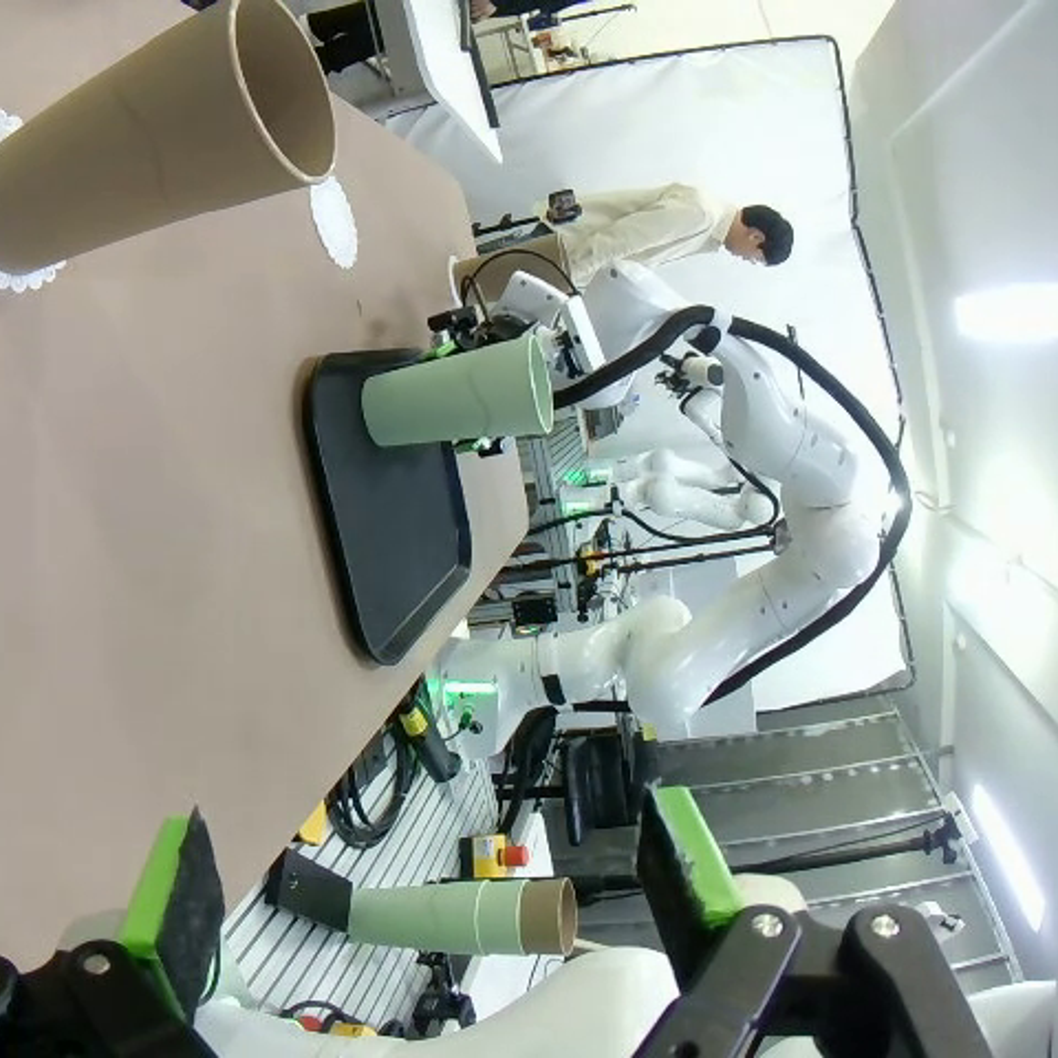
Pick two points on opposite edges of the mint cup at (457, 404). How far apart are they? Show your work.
Actual span ≈ 7.3 cm
Edge pixels: (449, 356), (463, 438)
Span in the image = √((463 - 449)² + (438 - 356)²) = 83 px
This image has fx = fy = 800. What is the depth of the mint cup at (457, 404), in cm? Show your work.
Depth = focal length × actual span / span in the image = 800 × 7.3 / 83 = 70.4 cm
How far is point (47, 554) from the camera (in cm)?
33.4
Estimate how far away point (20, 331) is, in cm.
32.7
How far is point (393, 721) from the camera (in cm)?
102.2
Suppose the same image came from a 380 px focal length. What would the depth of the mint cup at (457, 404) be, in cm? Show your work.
Depth = focal length × actual span / span in the image = 380 × 7.3 / 83 = 33.4 cm
